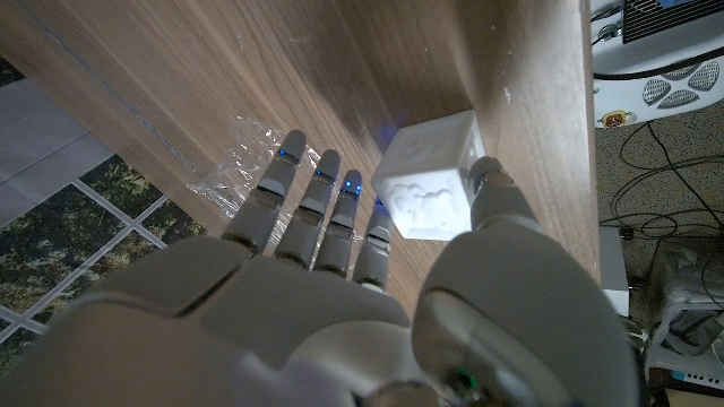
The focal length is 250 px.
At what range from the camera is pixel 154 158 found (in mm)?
443

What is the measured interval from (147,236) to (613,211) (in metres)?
1.662

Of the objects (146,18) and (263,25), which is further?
(146,18)

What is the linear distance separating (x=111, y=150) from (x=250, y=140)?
467 mm

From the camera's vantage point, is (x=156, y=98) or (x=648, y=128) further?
(x=648, y=128)

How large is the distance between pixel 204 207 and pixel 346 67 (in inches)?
18.67

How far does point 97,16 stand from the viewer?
0.242 metres

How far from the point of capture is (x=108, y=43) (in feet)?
0.874

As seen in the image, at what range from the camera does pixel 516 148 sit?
157mm

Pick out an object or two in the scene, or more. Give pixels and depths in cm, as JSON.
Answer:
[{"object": "small white box", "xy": [432, 188], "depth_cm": 13.7}]

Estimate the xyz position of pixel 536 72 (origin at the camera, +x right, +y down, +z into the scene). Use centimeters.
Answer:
(8.5, -6.5, 12.6)

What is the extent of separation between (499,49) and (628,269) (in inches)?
67.47

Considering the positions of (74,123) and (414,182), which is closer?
(414,182)

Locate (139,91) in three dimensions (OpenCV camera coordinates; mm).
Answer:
(-275, -136, 305)

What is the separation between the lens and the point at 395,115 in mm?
178

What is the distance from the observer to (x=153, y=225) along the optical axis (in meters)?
0.557

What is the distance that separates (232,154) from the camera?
1.022ft

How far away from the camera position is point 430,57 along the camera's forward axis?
14.2 cm
